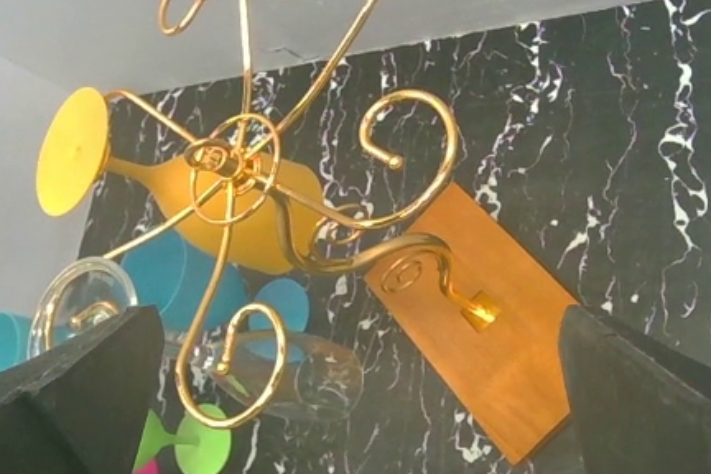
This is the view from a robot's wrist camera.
With the gripper as reference, the wood block at [496, 361] sits to the right.
Along the tool axis, the wood block at [496, 361] sits beyond the tool tip by 196 millimetres.
